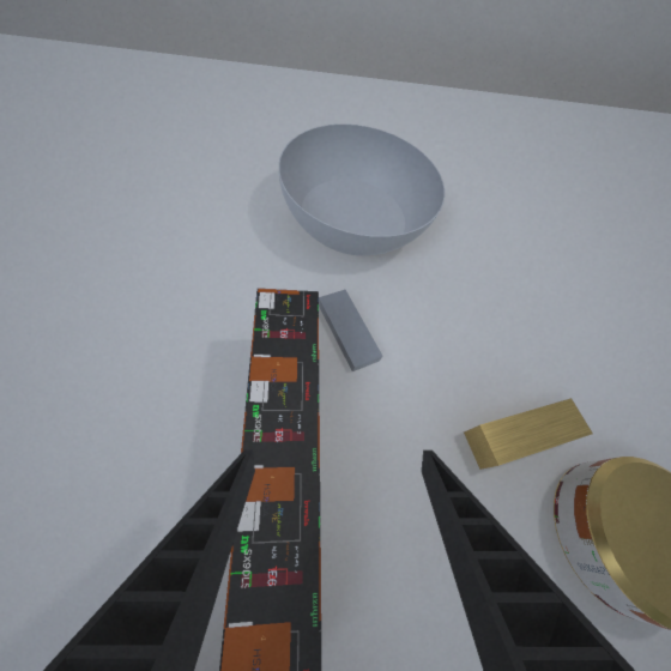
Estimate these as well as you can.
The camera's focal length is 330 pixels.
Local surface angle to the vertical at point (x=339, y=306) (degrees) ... 90
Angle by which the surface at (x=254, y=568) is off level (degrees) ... 0
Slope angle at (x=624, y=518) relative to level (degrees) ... 0
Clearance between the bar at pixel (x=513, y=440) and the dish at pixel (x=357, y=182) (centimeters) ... 14.2
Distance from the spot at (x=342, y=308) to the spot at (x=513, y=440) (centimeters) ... 14.6
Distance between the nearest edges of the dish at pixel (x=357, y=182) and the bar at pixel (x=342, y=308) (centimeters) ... 3.1
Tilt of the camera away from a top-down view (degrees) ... 29
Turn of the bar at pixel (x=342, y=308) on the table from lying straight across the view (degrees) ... 65
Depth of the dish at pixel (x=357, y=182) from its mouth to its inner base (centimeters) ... 4.2
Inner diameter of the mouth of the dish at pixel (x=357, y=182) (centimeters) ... 13.8
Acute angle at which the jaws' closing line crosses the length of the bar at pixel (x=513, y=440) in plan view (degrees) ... 16
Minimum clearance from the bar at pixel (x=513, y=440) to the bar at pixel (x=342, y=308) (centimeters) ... 7.6
